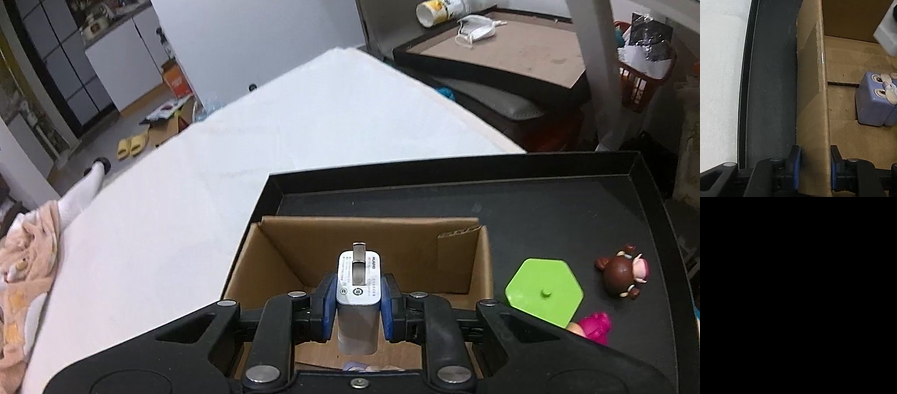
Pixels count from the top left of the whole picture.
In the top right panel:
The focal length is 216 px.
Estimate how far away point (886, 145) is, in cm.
22.0
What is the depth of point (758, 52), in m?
0.243
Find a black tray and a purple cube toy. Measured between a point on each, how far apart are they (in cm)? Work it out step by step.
Black tray: pixel (751, 68), depth ≈ 23.3 cm
Purple cube toy: pixel (881, 100), depth ≈ 19.7 cm
Difference in the image plane ≈ 13.8 cm
Depth difference = 23.3 - 19.7 = 3.6 cm
Distance = √(difference in the image plane² + depth difference²) = √(13.8² + 3.6²) = 14.3 cm
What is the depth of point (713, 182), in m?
0.082
